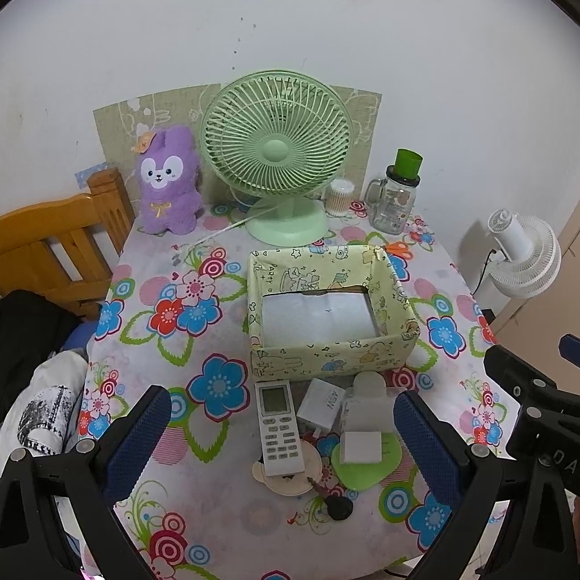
Q: I'm about to grab the white square charger @ (x=322, y=403). How wide is it?
A: 5 cm.
Q: Looking at this photo, what's the depth of the smaller white plug block @ (x=362, y=446)?
A: 28 cm.
